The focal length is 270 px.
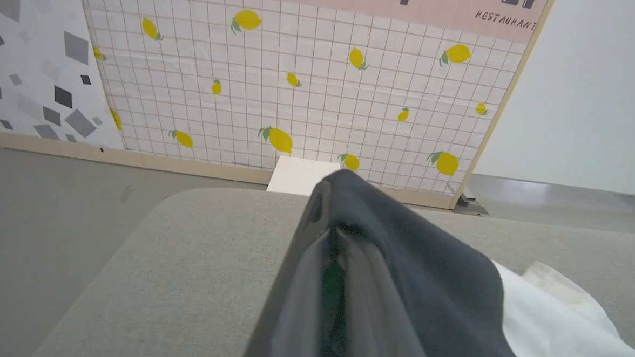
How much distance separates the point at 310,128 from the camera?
0.881 metres

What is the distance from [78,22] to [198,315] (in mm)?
929

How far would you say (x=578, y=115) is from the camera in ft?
3.247

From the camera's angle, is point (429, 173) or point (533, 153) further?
point (533, 153)

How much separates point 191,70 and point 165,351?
77.5 cm

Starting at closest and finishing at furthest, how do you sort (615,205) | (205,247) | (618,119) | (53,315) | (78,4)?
(205,247), (53,315), (78,4), (618,119), (615,205)

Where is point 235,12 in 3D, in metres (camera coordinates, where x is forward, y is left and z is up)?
(0.700, 0.222, 0.449)

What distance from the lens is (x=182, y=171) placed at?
102.0 cm

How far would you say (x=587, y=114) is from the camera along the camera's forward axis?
3.231 feet

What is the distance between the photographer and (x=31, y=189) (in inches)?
34.89

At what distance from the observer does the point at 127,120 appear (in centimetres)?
90.6

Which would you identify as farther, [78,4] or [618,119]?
[618,119]

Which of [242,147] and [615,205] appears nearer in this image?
[242,147]

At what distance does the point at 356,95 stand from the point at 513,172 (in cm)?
85.8

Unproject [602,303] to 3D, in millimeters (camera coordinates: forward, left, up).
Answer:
(316, -363, -161)

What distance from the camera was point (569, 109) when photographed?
98.0 cm

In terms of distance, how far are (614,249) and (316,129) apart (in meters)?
0.744

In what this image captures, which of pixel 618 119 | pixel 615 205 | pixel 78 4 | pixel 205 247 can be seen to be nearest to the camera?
pixel 205 247

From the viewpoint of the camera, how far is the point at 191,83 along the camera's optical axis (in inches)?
32.27

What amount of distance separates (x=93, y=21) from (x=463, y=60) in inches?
41.69

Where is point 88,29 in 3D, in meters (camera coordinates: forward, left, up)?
(0.735, 0.661, 0.430)

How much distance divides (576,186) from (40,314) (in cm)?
194.8

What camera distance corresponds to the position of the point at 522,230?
0.438 metres
